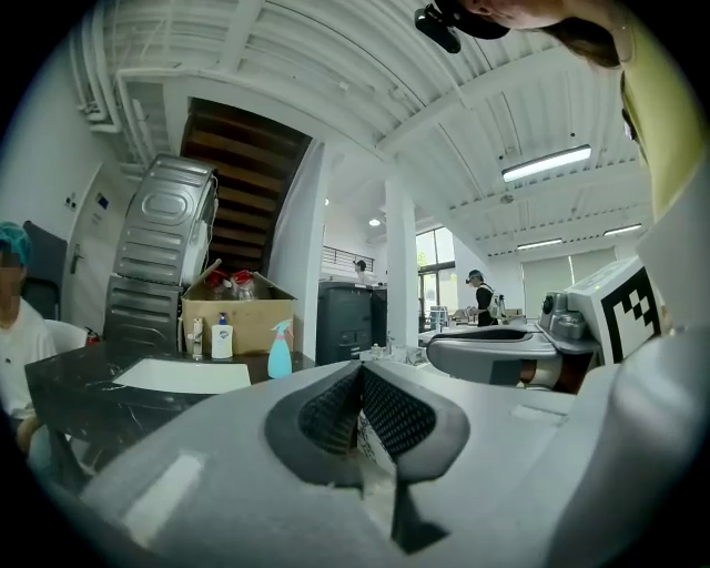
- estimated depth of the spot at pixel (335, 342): 1.33 m
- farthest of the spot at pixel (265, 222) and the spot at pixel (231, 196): the spot at pixel (265, 222)
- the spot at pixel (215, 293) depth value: 0.84 m
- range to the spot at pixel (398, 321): 1.50 m
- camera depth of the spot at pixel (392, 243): 1.69 m
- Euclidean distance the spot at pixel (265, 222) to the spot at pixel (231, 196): 0.55 m
